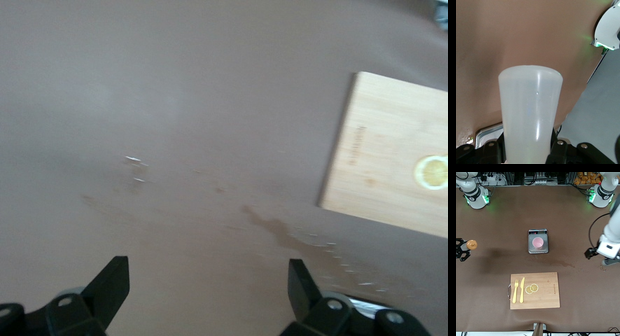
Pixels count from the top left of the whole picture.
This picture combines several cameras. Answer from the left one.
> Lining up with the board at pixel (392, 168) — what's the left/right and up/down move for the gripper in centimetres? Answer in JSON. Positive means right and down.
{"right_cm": 29.9, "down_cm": -4.0}
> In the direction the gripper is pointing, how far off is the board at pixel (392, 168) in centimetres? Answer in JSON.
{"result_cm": 30.9}
